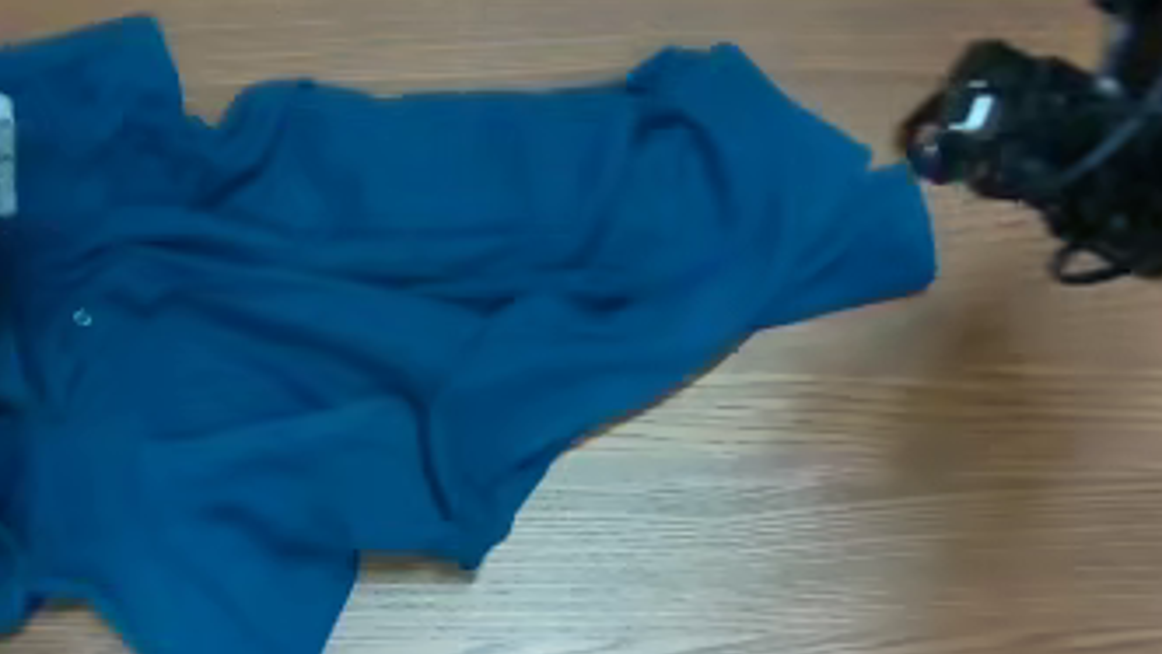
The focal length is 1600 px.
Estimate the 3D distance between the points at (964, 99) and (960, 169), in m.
0.032
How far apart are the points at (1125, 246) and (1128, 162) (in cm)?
6.9
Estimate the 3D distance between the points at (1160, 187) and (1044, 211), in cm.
6.7
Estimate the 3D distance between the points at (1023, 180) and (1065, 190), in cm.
1.9
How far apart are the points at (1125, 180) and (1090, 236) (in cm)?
5.9
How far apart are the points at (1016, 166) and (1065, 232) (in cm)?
4.9
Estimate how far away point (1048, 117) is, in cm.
72.2
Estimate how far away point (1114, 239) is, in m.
0.739
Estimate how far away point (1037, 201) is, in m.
0.725
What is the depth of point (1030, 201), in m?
0.724
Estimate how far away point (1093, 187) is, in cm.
70.2
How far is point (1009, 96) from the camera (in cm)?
72.9
